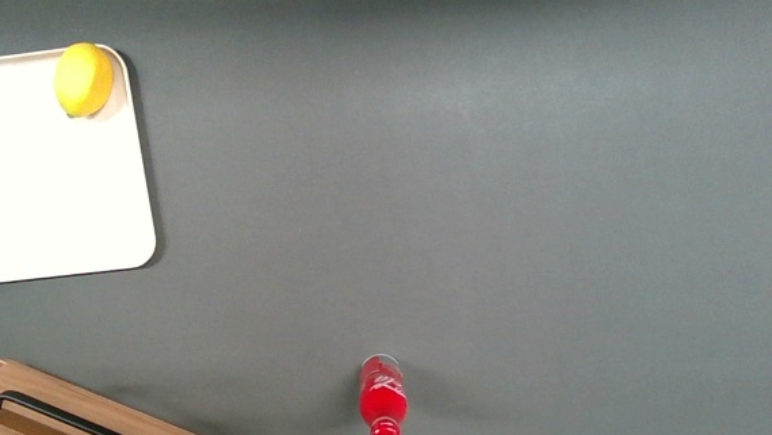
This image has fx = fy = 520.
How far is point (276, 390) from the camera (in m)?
0.685
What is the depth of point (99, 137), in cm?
63.7
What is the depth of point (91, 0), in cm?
61.3
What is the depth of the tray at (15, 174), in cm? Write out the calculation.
True size: about 27.4 cm
Edge pixels: (9, 56), (33, 279)
Size in the image = sqrt((33 - 9)^2 + (279 - 56)^2) = 224 px
Depth = focal length * true size / size in the image = 520 * 27.4 / 224 = 63.6 cm
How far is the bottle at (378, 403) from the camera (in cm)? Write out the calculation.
True size: about 5.2 cm
Edge pixels: (359, 403), (408, 403)
Size in the image = 408 - 359 = 49 px
Depth = focal length * true size / size in the image = 520 * 5.2 / 49 = 55.2 cm
